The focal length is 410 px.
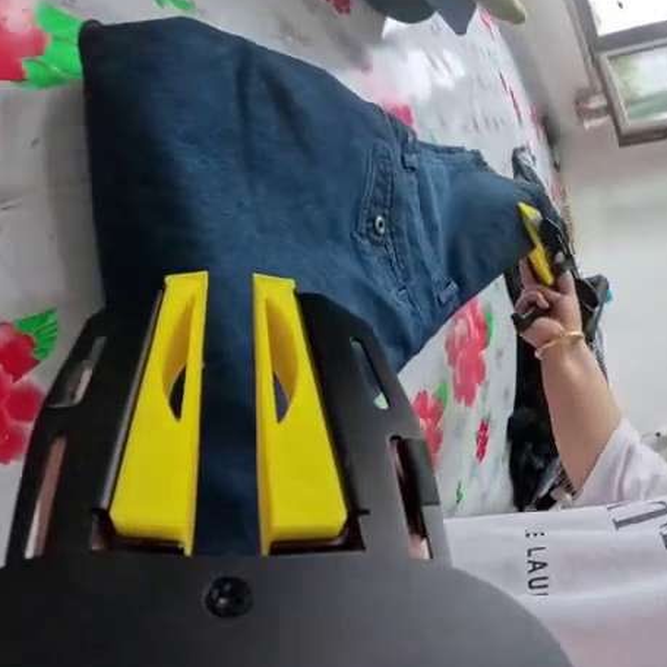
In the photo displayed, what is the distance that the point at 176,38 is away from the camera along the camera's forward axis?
0.17 meters

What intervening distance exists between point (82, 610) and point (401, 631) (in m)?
0.04

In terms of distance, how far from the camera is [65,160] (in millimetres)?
170

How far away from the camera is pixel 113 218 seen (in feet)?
0.55

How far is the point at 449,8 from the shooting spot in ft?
1.61

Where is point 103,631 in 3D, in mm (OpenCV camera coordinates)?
(-27, 41, 41)

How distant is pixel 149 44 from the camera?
16.0 cm

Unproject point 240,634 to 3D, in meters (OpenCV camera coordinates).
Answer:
(-0.010, 0.040, 0.046)

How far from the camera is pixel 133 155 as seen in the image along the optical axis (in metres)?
0.16

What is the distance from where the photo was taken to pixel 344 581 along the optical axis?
0.180 ft

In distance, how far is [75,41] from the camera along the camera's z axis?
0.16m

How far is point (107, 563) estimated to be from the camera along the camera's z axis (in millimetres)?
49

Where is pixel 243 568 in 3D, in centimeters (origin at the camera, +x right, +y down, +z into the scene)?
(-1.1, 3.4, 5.4)
